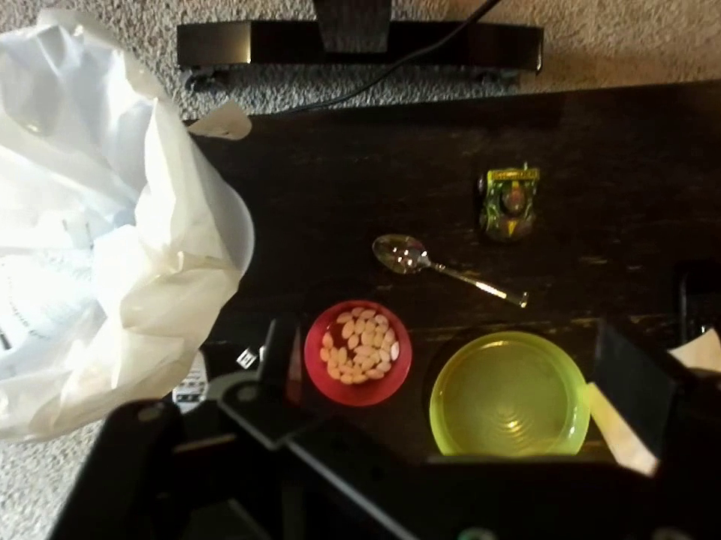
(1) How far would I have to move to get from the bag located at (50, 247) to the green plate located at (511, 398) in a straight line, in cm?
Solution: 51.7
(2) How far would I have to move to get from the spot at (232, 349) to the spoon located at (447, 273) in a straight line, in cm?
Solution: 27.6
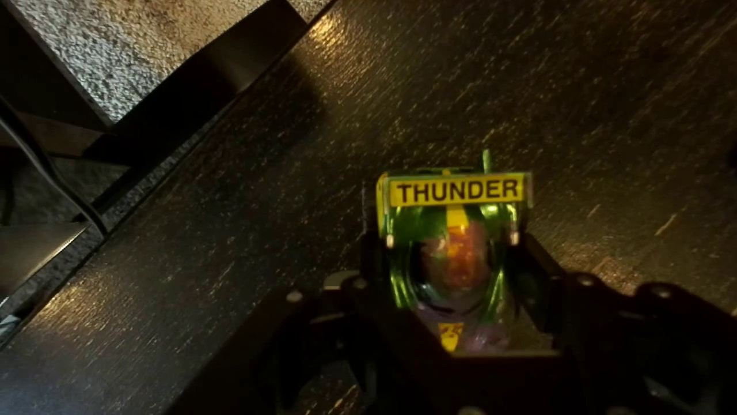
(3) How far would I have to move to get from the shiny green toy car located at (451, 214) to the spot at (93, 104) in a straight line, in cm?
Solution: 55.3
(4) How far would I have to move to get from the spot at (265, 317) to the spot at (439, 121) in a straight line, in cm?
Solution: 14.9
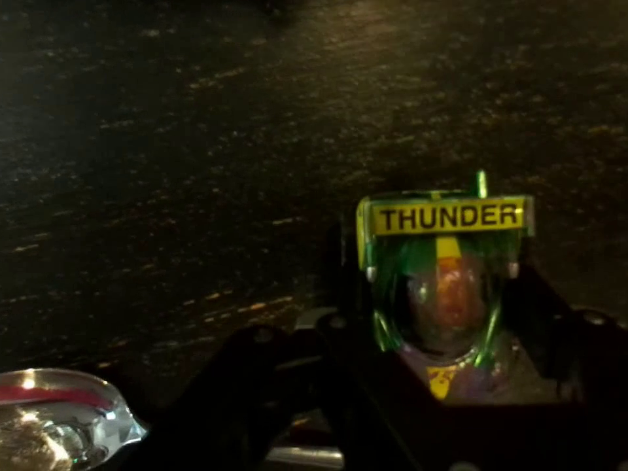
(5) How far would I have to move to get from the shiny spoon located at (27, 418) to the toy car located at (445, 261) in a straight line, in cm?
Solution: 15.5
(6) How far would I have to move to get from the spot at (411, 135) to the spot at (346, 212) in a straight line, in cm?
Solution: 4.2
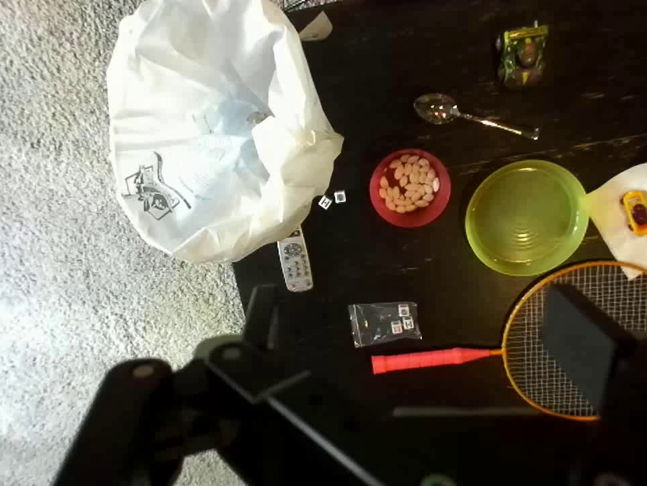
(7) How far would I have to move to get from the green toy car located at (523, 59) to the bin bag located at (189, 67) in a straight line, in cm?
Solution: 47.2
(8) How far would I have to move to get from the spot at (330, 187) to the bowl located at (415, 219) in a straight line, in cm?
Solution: 14.7
